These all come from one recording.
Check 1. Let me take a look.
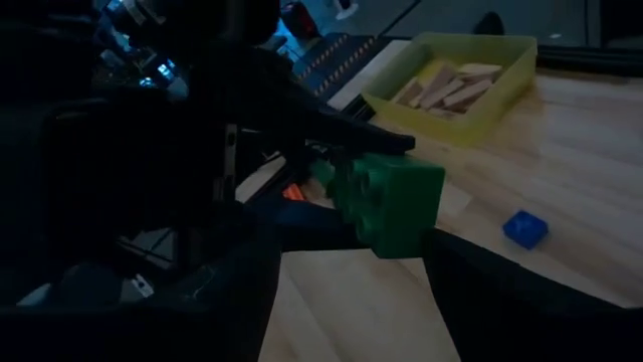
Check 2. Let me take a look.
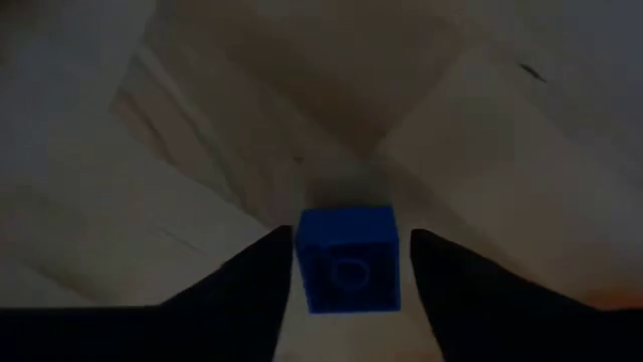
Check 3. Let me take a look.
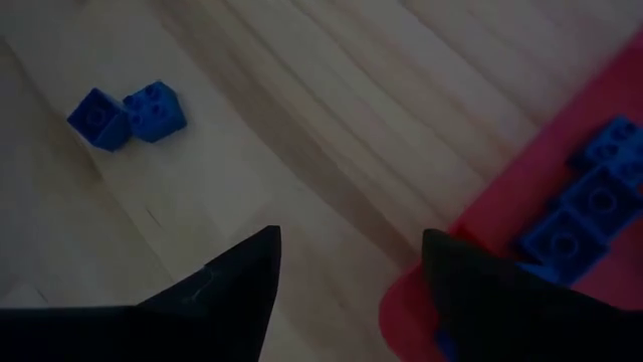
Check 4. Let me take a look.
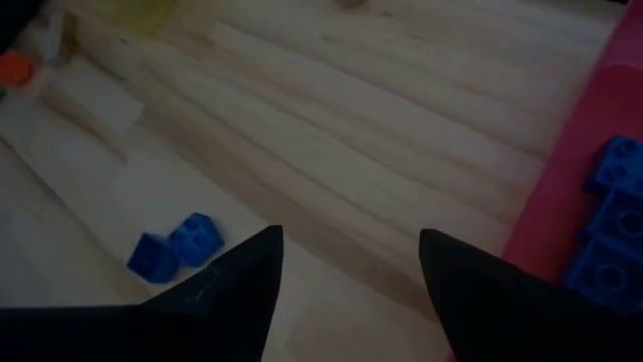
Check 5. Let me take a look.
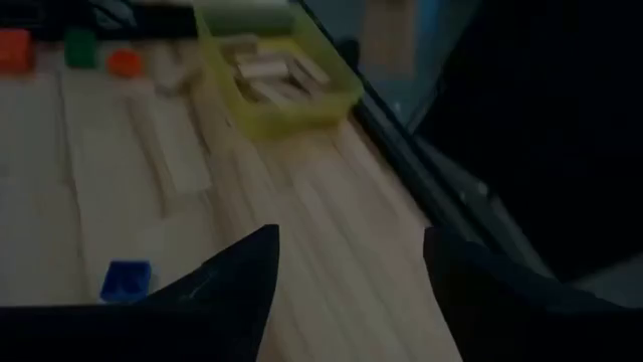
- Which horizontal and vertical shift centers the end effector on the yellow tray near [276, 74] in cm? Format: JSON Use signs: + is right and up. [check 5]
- {"right_cm": -8.3, "up_cm": 3.4}
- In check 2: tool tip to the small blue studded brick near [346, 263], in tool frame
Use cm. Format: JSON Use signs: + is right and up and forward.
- {"right_cm": -0.3, "up_cm": -0.7, "forward_cm": -0.5}
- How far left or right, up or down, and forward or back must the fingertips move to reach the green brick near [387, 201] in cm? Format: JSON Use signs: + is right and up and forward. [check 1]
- {"right_cm": 1.0, "up_cm": 1.2, "forward_cm": 0.2}
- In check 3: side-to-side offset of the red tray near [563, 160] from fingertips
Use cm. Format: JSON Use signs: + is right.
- {"right_cm": 14.2}
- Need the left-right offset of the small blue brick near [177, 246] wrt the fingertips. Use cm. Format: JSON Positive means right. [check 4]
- {"right_cm": -13.0}
